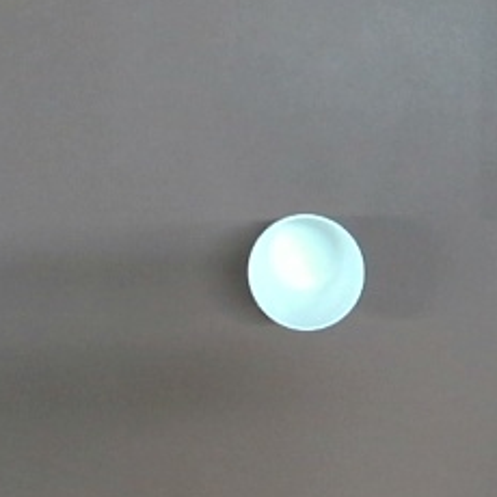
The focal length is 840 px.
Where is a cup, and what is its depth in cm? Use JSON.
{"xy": [305, 273], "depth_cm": 58.1}
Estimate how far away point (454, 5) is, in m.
0.60
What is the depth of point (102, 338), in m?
0.63
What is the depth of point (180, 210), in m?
0.62
